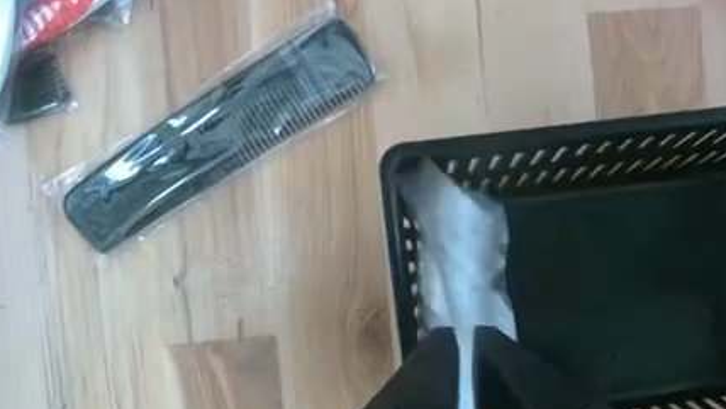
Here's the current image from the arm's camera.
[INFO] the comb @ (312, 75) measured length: 5 inches
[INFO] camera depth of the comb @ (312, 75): 8 inches
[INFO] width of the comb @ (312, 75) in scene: 1 inch
